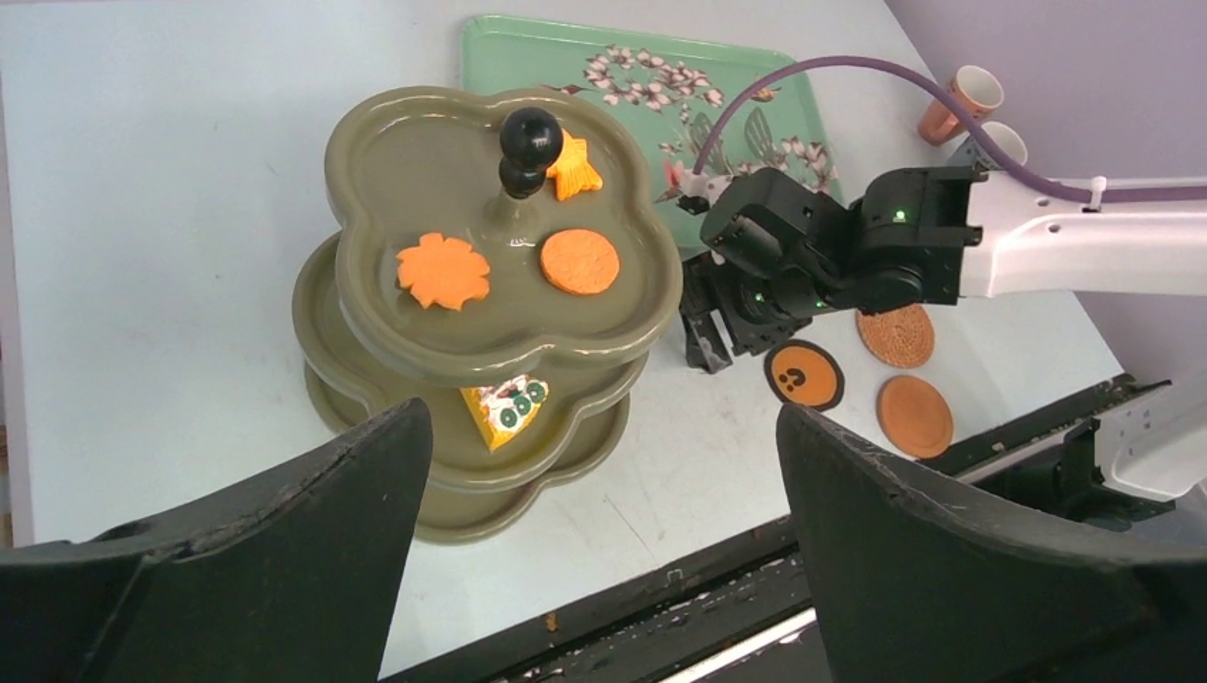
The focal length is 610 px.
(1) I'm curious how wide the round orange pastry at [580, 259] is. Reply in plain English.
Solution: roughly 0.043 meters
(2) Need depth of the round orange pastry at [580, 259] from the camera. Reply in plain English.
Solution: That's 0.336 meters.
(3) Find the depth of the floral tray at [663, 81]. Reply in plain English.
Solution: Its depth is about 0.756 meters.
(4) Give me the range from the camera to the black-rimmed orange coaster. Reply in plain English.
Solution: It's about 0.644 meters away.
